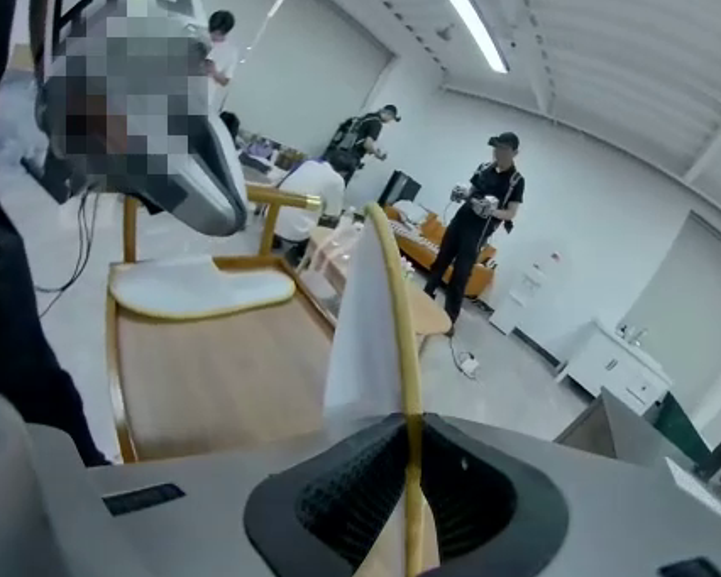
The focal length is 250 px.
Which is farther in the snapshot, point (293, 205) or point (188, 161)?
point (293, 205)

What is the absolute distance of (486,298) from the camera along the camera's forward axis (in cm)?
309.1

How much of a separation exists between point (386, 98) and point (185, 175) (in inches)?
164.67

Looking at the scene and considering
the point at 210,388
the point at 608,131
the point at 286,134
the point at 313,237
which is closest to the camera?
the point at 210,388

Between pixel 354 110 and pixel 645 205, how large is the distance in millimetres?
3991

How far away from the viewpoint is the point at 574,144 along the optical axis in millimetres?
2195

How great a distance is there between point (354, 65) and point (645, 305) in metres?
4.73

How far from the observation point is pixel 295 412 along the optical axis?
270 mm

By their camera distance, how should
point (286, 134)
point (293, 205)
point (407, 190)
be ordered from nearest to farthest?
point (293, 205)
point (286, 134)
point (407, 190)

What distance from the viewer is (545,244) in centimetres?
253.0

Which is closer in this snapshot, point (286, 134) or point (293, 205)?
point (293, 205)

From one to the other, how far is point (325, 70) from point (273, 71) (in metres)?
0.69

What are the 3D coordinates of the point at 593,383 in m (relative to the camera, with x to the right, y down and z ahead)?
(2.281, 0.969, 1.821)

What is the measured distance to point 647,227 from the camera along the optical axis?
167.4cm

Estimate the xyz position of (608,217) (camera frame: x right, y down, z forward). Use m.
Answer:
(2.703, -0.837, 1.990)

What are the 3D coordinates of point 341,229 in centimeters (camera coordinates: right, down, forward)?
(-10.4, -30.5, 132.6)

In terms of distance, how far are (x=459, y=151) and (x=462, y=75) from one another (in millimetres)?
1307

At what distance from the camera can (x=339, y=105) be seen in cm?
325.5

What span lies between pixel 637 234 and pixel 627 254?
0.869ft

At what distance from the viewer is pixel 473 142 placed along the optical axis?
3161mm

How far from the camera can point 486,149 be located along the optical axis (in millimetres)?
3029

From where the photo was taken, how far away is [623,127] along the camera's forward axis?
1.64 metres
